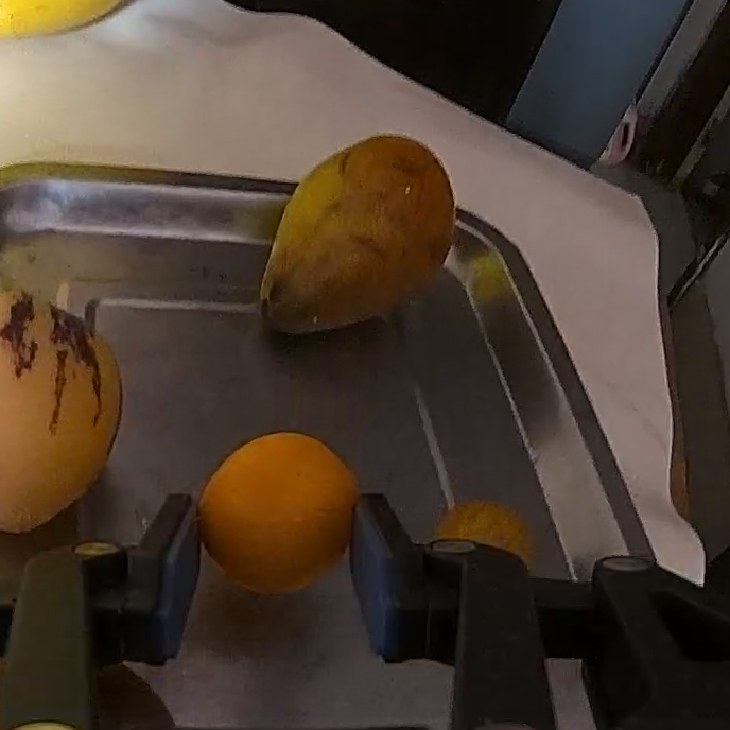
[request] Which direction, right or left, would you tug the striped fruit @ (10, 392) to get it farther from the middle of the image?
[reply] Left
[request] To carry the brown pear-shaped fruit @ (369, 224) over to the striped fruit @ (10, 392), should the arm head toward the right side of the frame?
[reply] No
[request] If this photo were turned upside down, which would then appear lower in it: the brown pear-shaped fruit @ (369, 224) or the striped fruit @ (10, 392)?
[reply] The brown pear-shaped fruit
[request] Advising a photographer using on-camera flash on two matching objects: which risks being underexposed, the brown pear-shaped fruit @ (369, 224) or the striped fruit @ (10, 392)?
[reply] The brown pear-shaped fruit
